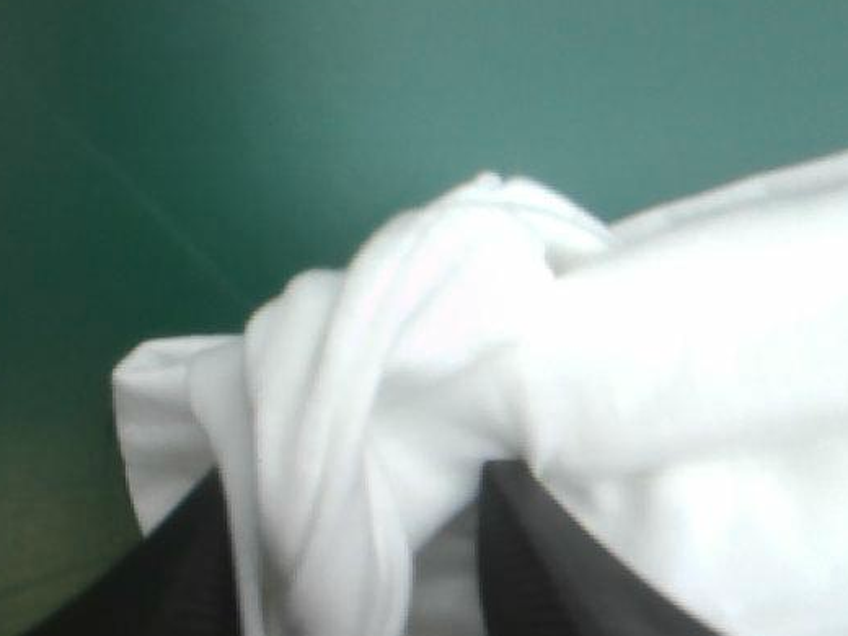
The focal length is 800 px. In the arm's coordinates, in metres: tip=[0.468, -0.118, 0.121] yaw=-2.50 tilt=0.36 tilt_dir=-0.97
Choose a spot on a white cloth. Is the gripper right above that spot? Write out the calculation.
White cloth: pixel (684, 364)
Going straight down, the gripper lands at: (377, 518)
Error right in the picture ≈ 0.046 m
Error up in the picture ≈ 0.022 m
Picture right, in the arm's axes = (cos(yaw), sin(yaw)) = (cos(-2.50), sin(-2.50)) = (-0.801, -0.598)
Picture up, in the arm's axes = (-sin(yaw), cos(yaw)) = (0.598, -0.801)
Move = error right * picture right + error up * picture up = 0.046 * (-0.801, -0.598) + 0.022 * (0.598, -0.801) = (-0.024, -0.045) m
Goal = tip + move = (0.468, -0.118) + (-0.024, -0.045) = (0.444, -0.163) m
Distance to move = sqrt((-0.024)^2 + (-0.045)^2) = 0.051 m
Lined up (within 0.02 m)? 0.051 >= 0.02, so no
